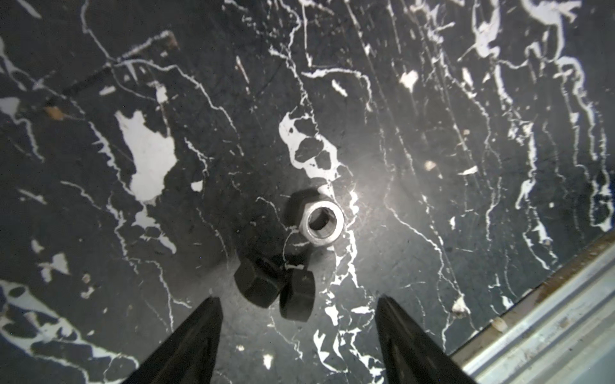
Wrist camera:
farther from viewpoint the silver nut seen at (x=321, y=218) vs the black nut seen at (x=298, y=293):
The silver nut
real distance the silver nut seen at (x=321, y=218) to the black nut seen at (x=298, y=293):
4 centimeters
